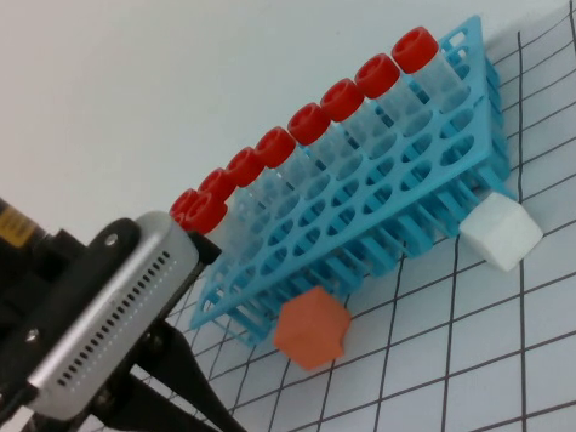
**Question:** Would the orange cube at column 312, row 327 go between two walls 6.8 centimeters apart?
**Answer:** yep

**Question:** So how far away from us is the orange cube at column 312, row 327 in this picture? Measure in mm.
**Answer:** It's roughly 441 millimeters from the lens.

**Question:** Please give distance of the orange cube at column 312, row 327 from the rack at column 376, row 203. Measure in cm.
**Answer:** Approximately 8.9 centimeters.

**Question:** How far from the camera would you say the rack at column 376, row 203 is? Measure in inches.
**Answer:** It's about 18.5 inches away.

